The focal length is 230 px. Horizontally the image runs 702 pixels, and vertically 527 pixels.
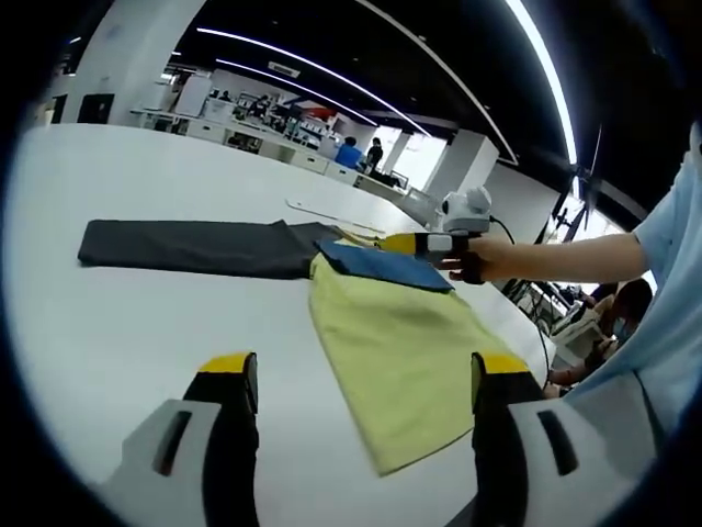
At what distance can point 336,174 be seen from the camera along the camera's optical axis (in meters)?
2.393

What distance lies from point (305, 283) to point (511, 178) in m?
5.514

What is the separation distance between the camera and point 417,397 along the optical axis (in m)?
0.187

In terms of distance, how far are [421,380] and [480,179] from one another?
191.38 inches

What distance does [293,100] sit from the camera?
5.053m

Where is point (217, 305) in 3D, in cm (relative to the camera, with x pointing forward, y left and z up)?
(17.6, 12.9, -4.3)

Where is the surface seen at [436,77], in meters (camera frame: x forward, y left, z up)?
(2.668, -1.159, 2.826)

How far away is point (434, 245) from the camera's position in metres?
0.296

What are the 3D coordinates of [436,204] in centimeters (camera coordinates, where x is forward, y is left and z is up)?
(298.0, -100.5, 72.4)

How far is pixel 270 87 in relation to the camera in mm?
4554

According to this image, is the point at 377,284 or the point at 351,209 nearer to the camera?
the point at 377,284

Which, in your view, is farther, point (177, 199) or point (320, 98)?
point (320, 98)

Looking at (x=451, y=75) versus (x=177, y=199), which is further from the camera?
(x=451, y=75)

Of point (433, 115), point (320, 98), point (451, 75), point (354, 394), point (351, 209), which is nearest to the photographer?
point (354, 394)

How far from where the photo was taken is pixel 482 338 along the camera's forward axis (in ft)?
1.142

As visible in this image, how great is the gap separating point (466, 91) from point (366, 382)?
3.743 m

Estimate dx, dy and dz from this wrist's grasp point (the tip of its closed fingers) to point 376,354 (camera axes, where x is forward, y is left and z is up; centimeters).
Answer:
(9.5, -1.7, -4.6)

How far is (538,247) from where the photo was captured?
29.0 cm

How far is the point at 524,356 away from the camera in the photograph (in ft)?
1.212

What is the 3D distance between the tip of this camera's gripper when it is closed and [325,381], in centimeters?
7.2

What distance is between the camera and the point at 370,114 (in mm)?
5569

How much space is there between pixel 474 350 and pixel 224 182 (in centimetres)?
57.9

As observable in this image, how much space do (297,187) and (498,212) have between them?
196.94 inches

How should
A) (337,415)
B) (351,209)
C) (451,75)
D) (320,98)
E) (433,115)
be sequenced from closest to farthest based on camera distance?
(337,415)
(351,209)
(451,75)
(433,115)
(320,98)

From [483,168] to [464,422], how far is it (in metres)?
4.870

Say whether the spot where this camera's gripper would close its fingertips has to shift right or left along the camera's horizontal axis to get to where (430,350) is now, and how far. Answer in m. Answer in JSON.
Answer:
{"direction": "right", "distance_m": 0.088}

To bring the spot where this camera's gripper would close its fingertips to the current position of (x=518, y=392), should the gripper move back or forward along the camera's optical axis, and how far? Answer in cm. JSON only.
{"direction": "back", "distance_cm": 6.1}
